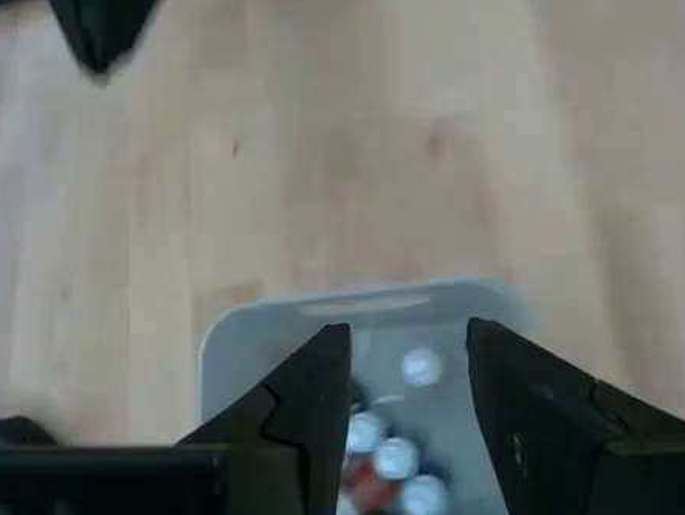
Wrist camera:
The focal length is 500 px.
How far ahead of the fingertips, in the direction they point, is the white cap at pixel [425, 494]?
7.4 cm
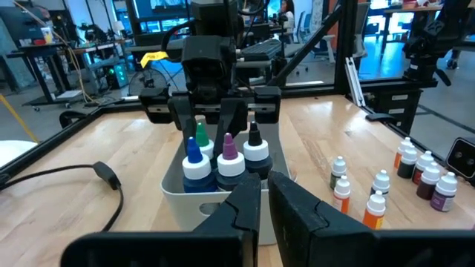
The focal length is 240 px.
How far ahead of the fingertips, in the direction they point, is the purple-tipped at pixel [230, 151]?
12.3 cm
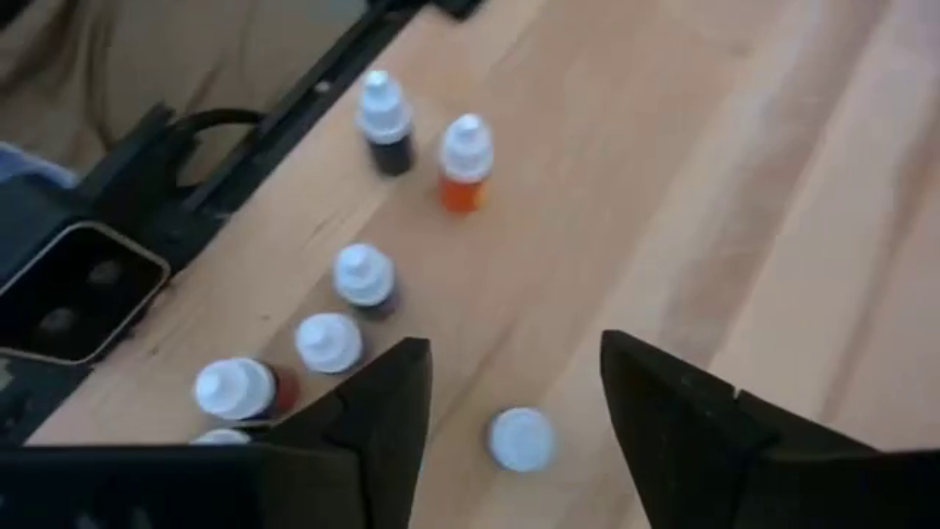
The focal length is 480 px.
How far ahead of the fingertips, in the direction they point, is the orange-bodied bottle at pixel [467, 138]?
6.7 cm
